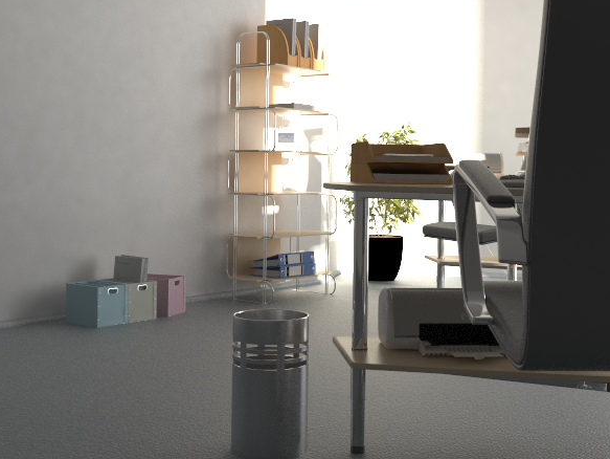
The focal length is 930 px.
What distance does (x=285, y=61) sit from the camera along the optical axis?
545 centimetres

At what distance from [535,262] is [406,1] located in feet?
19.1

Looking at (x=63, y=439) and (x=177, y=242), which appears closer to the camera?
(x=63, y=439)

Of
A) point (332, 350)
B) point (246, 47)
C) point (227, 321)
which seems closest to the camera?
point (332, 350)

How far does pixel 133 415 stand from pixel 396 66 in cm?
459

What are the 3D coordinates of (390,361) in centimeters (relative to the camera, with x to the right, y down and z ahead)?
(22, 33, 239)

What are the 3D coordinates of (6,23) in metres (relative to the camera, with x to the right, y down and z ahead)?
(-1.42, -0.98, 4.43)

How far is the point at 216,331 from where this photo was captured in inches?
175

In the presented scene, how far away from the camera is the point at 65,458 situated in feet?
8.21

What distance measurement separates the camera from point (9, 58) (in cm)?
446

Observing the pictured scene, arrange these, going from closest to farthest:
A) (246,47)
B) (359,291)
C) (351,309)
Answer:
(359,291) → (351,309) → (246,47)

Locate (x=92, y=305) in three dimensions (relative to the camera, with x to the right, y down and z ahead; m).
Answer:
(-1.02, 0.36, 4.54)

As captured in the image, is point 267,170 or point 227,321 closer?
point 227,321

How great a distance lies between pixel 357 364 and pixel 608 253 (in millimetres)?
1070

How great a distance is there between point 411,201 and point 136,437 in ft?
15.0

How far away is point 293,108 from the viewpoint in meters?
5.50

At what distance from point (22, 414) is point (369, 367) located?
1206mm

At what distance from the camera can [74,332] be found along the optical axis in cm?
438

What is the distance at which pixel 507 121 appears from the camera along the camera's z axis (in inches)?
268

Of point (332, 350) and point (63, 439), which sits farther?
point (332, 350)

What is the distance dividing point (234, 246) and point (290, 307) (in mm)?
676

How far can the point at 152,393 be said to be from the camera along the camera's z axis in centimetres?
322

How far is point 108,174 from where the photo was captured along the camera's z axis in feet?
16.2
